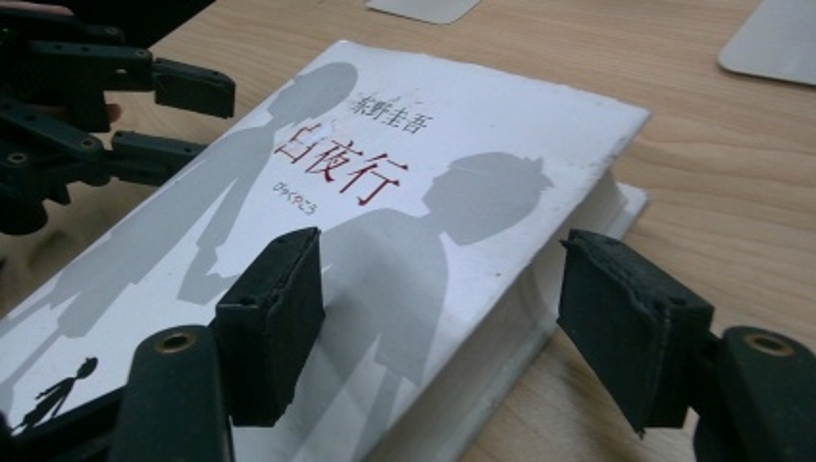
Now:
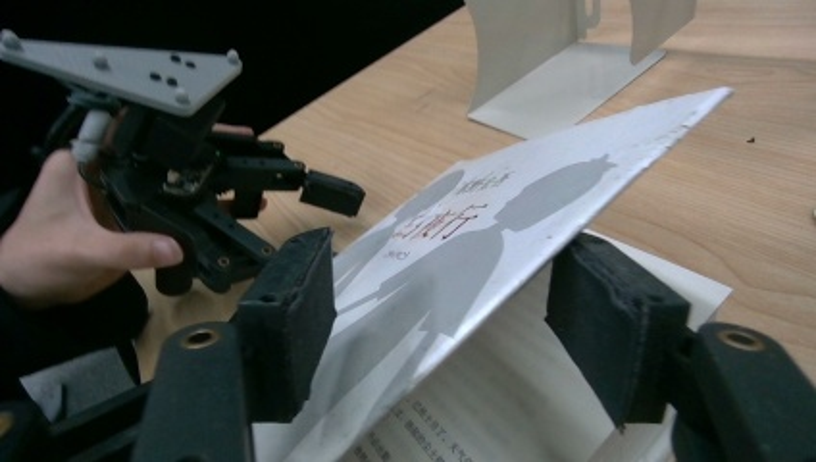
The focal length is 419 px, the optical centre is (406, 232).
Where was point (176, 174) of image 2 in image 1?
out of view
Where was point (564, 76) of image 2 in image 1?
out of view
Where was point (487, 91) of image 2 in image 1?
out of view
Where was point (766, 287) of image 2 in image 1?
[669, 140]
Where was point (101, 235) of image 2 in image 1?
out of view
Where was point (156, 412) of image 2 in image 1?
on the gripper
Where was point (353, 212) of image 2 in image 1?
[229, 113]
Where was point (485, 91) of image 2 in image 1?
out of view
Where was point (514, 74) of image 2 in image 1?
out of view
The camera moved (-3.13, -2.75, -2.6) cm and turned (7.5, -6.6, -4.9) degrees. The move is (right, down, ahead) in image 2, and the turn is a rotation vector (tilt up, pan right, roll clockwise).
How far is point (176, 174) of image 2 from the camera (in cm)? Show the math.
In image 1: out of view, so can't triangulate
Depth: about 21.4 cm
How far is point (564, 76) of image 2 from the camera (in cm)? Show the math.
In image 1: out of view, so can't triangulate
Depth: about 33.5 cm
